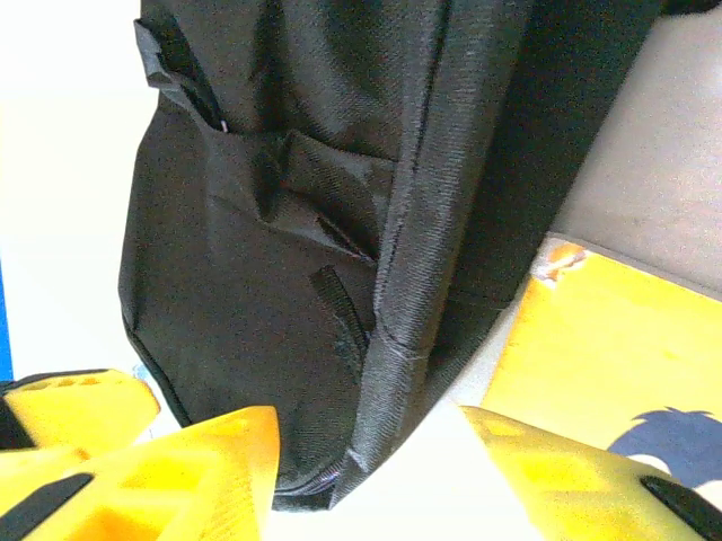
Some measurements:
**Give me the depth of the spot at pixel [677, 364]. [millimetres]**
109 mm

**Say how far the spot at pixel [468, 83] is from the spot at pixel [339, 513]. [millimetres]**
244 mm

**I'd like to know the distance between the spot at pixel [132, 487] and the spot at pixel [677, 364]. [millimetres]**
122 mm

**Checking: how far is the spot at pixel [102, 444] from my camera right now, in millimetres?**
189 mm

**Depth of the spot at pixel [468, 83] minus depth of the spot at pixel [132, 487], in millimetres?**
26 mm

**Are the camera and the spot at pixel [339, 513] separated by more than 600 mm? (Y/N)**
N

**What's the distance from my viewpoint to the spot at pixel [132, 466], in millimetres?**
67 mm

